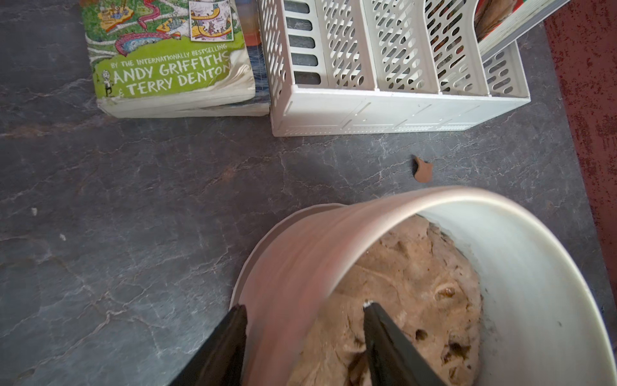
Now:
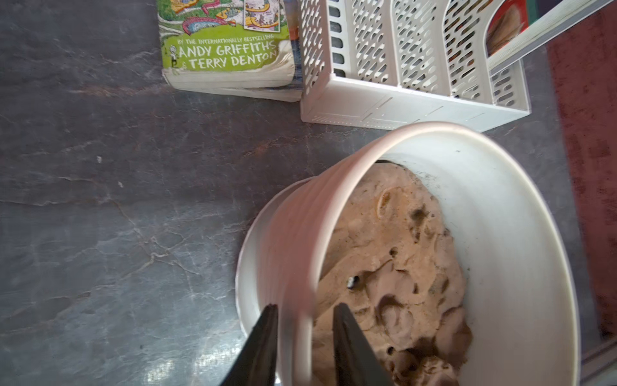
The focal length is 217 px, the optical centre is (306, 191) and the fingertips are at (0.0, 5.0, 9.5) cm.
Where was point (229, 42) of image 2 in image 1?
[174, 58]
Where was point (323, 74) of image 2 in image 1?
[285, 86]
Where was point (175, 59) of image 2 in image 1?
[110, 87]
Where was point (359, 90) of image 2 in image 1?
[330, 100]
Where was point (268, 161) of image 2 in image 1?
[238, 186]
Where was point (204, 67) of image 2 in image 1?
[145, 92]
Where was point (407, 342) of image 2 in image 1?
out of view
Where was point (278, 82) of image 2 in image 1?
[239, 97]
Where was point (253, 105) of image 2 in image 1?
[216, 125]
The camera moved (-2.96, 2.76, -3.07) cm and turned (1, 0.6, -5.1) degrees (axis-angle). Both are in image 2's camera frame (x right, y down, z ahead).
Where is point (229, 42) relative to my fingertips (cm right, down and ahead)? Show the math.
Match in image 1: (174, 58)
Lens distortion: small
With the camera's turn undone = (174, 58) rotated by (-1, -0.6, 5.1) degrees = (184, 51)
Parallax in x = 184 - 229 = -45 px
Pixels from centre = 184 - 306 = -122 px
Depth = (focal length × move right - pixels from centre × move ahead) / parallax = (217 × (-2.96) - (-122) × (-3.07)) / (-45) = (-642.32 - 374.54) / (-45) = -1016.86 / (-45) = 22.6 cm
Right of the camera ≈ -8.1 cm
Down from the camera ≈ -14.6 cm
From the fingertips = (right, down, depth) - fingertips = (-8.1, -14.6, 22.6) - (0.0, 5.0, 9.5) = (-8.1, -19.6, 13.1) cm
Would the fingertips close on that exact spot? no
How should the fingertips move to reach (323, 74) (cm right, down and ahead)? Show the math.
Match in image 1: (285, 86)
Lens distortion: small
With the camera's turn undone = (285, 86) rotated by (-1, -0.6, 5.1) degrees = (292, 89)
Parallax in x = 292 - 323 = -31 px
Pixels from centre = 292 - 306 = -14 px
Depth = (focal length × move right - pixels from centre × move ahead) / parallax = (217 × (-2.96) - (-14) × (-3.07)) / (-31) = (-642.32 - 42.98) / (-31) = -685.3 / (-31) = 22.1 cm
Right of the camera ≈ 1.8 cm
Down from the camera ≈ -11.2 cm
From the fingertips = (right, down, depth) - fingertips = (1.8, -11.2, 22.1) - (0.0, 5.0, 9.5) = (1.8, -16.2, 12.6) cm
Would the fingertips close on that exact spot? no
